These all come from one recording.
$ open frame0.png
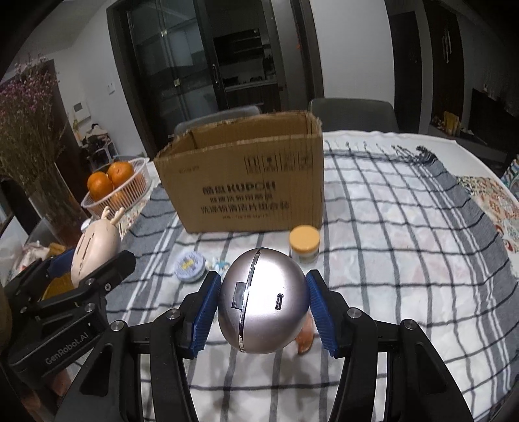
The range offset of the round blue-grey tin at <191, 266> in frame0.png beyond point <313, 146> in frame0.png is 6.2 cm.
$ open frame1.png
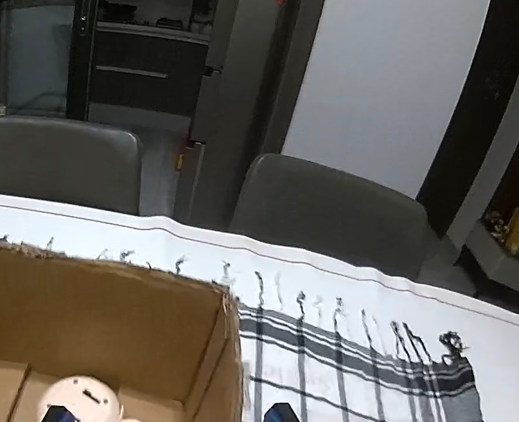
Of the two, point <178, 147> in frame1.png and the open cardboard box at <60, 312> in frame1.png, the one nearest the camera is the open cardboard box at <60, 312> in frame1.png.
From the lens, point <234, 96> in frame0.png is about 282.4 cm away.
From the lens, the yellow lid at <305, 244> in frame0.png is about 24.3 cm away.
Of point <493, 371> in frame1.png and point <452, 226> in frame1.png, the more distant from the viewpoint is point <452, 226> in frame1.png.
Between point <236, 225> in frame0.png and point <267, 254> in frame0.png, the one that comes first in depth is point <267, 254> in frame0.png.
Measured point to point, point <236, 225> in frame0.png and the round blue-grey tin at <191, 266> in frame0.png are 9.6 cm apart.
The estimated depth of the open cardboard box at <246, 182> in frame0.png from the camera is 25.4 cm.
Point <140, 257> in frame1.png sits 50.5 cm from the camera.
